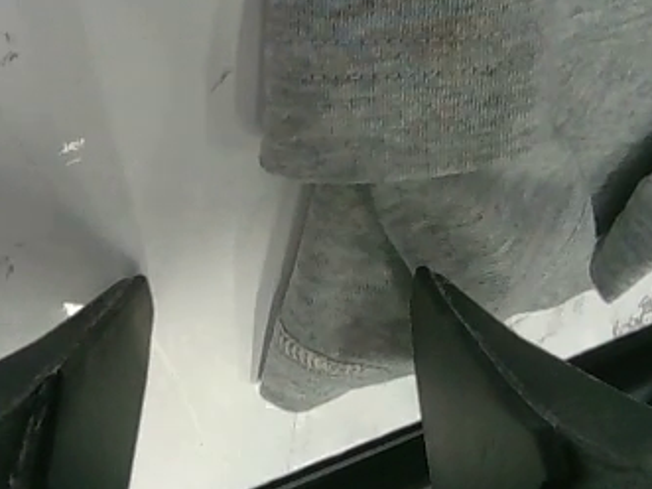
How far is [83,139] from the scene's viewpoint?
125 millimetres

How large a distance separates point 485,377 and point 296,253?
0.079 meters

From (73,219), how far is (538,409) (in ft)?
0.279

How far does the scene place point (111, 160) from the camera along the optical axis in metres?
0.130

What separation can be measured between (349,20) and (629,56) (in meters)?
0.091

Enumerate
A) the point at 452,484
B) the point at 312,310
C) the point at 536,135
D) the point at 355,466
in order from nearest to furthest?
the point at 452,484, the point at 536,135, the point at 312,310, the point at 355,466

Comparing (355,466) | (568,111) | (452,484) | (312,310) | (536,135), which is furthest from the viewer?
(355,466)

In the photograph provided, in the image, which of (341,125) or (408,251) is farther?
(408,251)

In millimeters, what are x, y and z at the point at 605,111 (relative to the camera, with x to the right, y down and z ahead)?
(69, -33, 192)

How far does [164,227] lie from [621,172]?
12.7 cm

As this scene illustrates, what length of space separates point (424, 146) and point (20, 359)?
0.238ft

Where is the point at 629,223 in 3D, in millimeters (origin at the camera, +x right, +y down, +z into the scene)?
(80, -6, 207)

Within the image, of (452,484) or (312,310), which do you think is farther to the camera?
(312,310)

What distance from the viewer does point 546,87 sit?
0.437 ft

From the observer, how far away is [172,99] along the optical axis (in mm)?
129

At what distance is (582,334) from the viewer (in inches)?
10.60

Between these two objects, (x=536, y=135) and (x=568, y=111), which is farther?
(x=568, y=111)

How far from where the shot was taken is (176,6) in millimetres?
120

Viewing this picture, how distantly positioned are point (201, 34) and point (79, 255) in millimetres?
46

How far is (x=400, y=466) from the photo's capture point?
0.845 ft

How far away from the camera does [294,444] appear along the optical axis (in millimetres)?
213

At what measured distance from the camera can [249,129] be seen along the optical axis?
5.60 inches

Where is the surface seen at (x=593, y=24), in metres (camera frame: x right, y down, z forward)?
(0.058, -0.048, 0.168)
